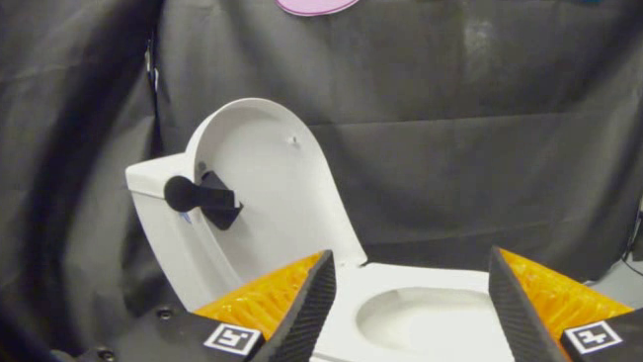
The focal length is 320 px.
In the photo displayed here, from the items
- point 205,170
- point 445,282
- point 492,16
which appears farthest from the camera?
point 492,16

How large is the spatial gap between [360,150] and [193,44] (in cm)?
58.6

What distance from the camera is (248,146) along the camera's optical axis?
0.525m

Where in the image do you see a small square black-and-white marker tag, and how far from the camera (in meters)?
[232,338], 0.085 meters

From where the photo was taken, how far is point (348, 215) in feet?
2.846

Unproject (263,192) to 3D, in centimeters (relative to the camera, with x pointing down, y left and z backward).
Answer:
(2.4, 10.0, -54.7)

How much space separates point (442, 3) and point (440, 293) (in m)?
0.746

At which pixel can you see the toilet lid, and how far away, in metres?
(275, 177), 0.579 metres

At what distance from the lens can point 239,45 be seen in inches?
31.10

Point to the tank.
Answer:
(152, 184)

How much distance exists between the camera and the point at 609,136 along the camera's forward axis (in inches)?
26.23

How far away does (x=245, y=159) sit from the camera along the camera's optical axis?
0.517 metres

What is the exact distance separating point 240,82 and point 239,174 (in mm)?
429

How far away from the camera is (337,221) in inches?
26.81

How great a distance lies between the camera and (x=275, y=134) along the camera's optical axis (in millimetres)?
589

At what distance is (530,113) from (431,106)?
0.281m

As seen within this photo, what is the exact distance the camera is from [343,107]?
0.790m

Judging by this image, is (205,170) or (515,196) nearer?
(205,170)

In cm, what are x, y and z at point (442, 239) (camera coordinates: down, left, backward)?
(19.5, -32.3, -84.1)

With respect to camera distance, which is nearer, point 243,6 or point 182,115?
point 243,6
